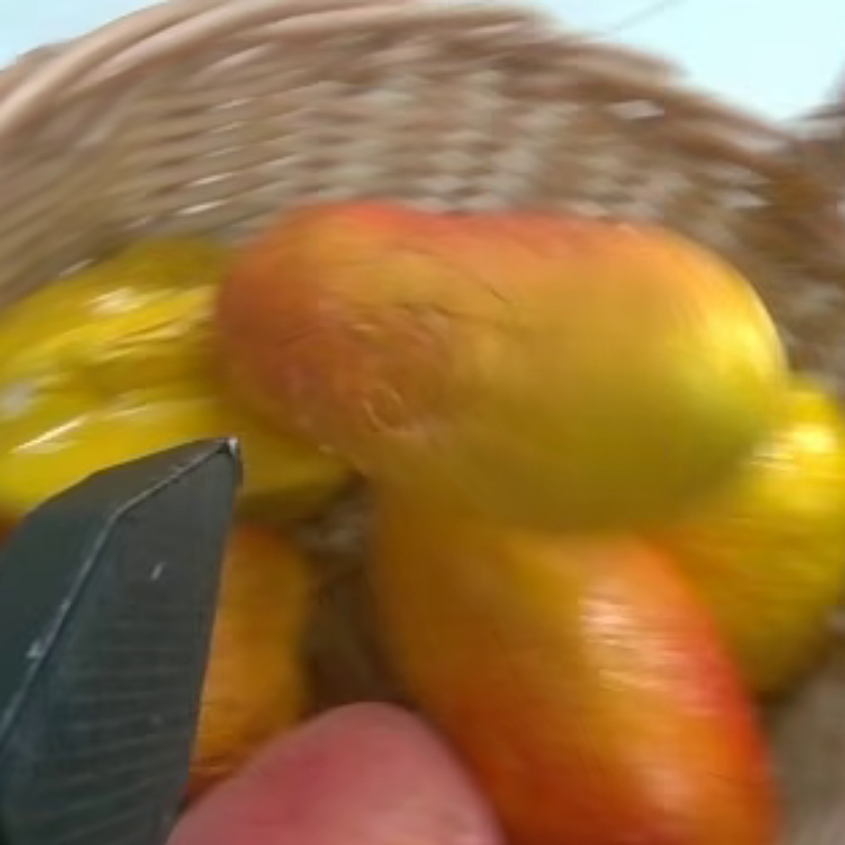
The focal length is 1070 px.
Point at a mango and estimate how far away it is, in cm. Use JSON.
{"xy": [565, 373], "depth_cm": 16.6}
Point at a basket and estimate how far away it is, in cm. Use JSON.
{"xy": [211, 112], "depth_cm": 21.1}
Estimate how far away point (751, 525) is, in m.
0.21
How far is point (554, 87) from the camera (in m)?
0.23
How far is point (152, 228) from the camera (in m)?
0.22
